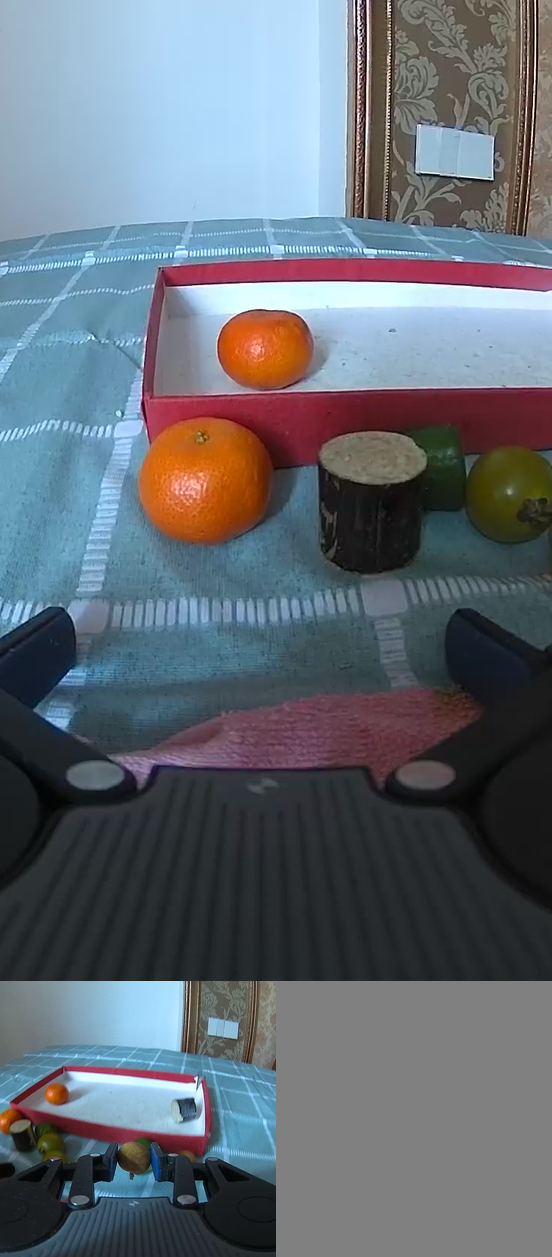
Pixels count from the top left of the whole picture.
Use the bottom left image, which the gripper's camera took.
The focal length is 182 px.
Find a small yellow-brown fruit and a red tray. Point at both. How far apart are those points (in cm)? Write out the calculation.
Small yellow-brown fruit: pixel (134, 1157), depth ≈ 12.5 cm
Red tray: pixel (111, 1132), depth ≈ 22.1 cm
Offset across the image ≈ 2.8 cm
Depth offset = 22.1 - 12.5 = 9.6 cm
Total distance = sqrt(offset across the image^2 + depth offset^2) = sqrt(2.8^2 + 9.6^2) = 10.0 cm
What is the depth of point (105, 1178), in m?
0.092
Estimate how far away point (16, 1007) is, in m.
0.824
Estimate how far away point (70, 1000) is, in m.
0.822
